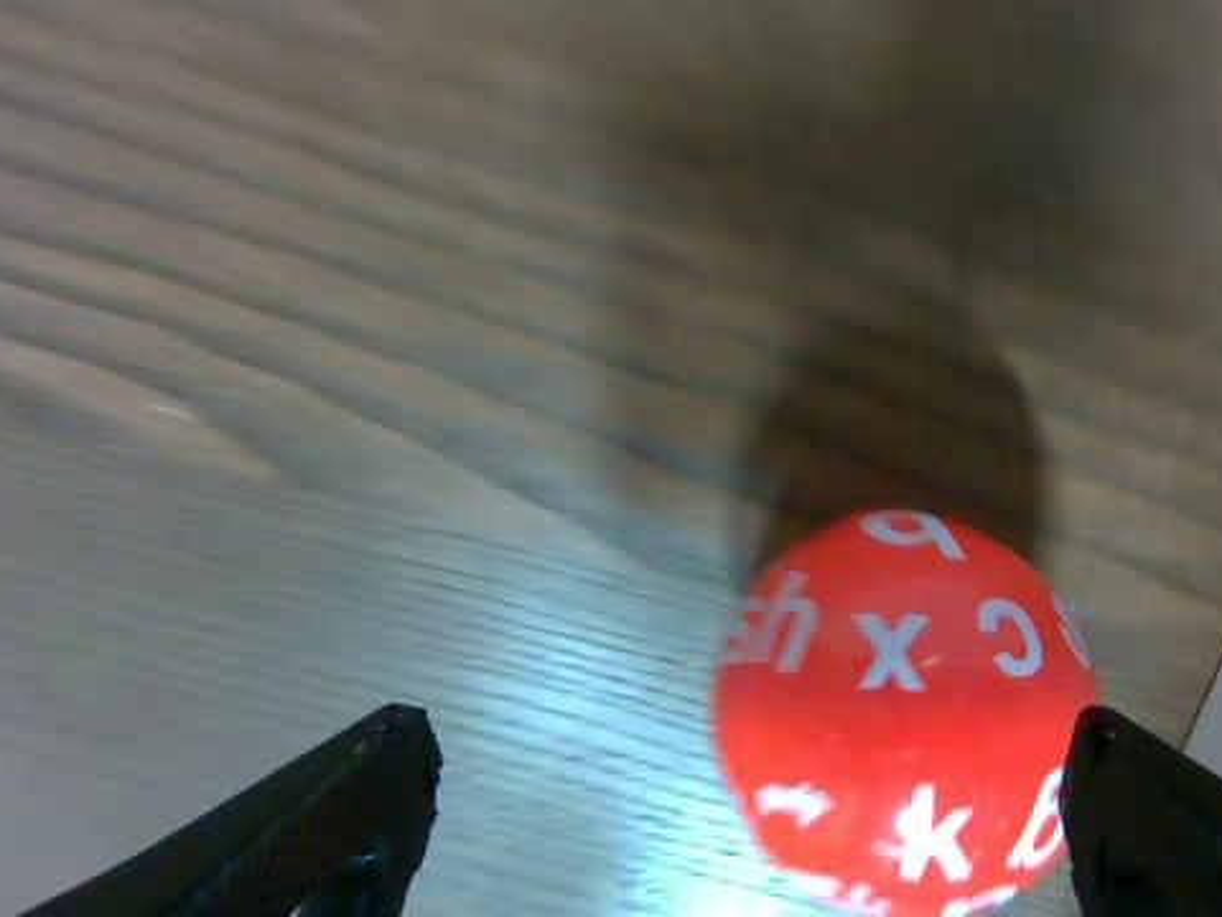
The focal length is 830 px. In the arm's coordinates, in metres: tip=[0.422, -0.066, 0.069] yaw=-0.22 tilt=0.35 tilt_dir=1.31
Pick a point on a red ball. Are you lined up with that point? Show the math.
Red ball: pixel (907, 683)
Going straight down, the gripper lands at: (727, 658)
Gap right in the image ≈ 0.024 m
Gap up in the image ≈ 0.002 m
Image right, in the arm's axes = (cos(yaw), sin(yaw)) = (cos(-0.22), sin(-0.22)) = (0.976, -0.218)
Image up, in the arm's axes = (-sin(yaw), cos(yaw)) = (0.218, 0.976)
Move = gap right · image right + gap up · image up = 0.024 · (0.976, -0.218) + 0.002 · (0.218, 0.976) = (0.024, -0.003) m
New position = tip + move = (0.422, -0.066) + (0.024, -0.003) = (0.446, -0.069) m
Length of the move = √(0.024² + (-0.003)²) = 0.024 m
Lined up (within 0.02 m)? 0.024 ≥ 0.02, so no
